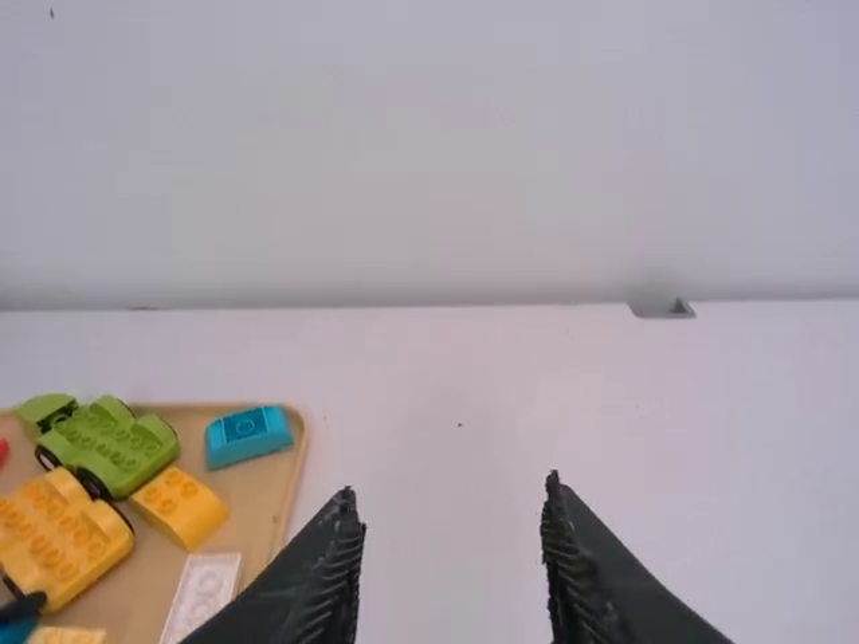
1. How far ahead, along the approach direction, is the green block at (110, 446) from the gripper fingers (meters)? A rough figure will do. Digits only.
0.23
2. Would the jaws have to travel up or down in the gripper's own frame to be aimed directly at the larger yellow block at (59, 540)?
down
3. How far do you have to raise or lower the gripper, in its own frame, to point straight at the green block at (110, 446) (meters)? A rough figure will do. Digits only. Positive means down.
0.17
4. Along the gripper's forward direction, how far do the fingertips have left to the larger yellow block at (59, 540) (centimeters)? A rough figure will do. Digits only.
15
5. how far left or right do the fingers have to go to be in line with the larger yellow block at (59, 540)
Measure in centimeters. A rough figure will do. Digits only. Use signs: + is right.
-23
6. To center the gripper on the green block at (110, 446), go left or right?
left
